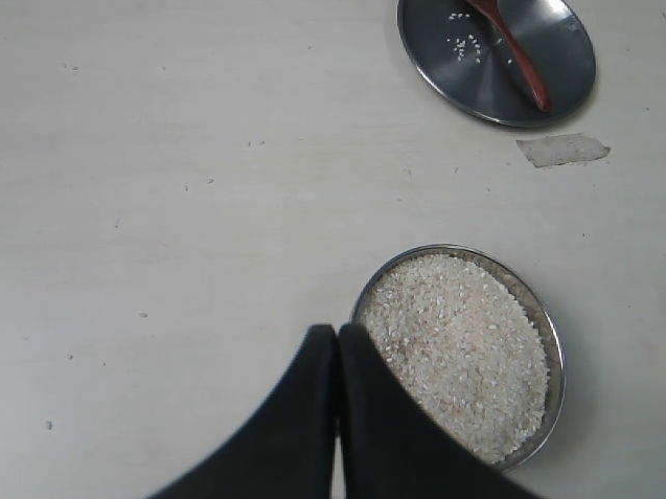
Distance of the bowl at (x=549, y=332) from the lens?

around 34.7 cm

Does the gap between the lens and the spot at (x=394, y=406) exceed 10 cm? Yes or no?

no

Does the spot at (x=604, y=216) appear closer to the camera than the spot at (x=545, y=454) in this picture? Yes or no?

no

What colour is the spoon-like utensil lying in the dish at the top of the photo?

It is reddish-brown.

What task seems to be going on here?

Possibly scooping or moving grains between dishes

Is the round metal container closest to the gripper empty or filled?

Filled with small grains

